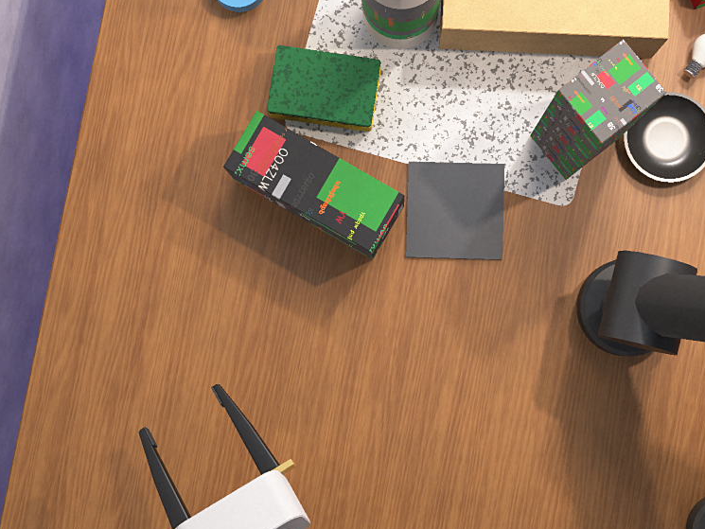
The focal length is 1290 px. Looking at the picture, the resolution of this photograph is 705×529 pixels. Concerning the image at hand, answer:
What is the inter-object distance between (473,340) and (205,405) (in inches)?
10.75

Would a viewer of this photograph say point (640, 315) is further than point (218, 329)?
No

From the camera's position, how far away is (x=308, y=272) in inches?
50.80

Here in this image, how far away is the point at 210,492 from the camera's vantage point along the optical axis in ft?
4.19

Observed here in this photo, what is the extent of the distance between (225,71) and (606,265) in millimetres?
425

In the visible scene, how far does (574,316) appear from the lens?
1.28 m

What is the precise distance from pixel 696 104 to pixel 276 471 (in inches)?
21.65

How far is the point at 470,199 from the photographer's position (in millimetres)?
1286

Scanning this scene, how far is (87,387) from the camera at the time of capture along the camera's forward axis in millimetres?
1289

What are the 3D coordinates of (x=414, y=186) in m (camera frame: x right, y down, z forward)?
(0.062, -0.077, 1.289)

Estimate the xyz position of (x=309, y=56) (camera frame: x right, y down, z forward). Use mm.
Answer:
(-42, -205, 1273)

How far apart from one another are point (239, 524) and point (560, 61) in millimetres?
562

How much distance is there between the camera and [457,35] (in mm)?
1244

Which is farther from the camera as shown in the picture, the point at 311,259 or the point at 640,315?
the point at 311,259

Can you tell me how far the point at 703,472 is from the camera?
1.26m

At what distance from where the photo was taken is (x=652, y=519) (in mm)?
1263

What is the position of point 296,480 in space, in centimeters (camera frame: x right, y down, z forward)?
(-5.5, 21.3, 127.6)

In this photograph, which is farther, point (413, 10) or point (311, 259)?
point (311, 259)

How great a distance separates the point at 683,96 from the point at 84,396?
66.2cm

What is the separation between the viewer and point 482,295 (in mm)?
1283

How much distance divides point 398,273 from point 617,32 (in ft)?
1.02
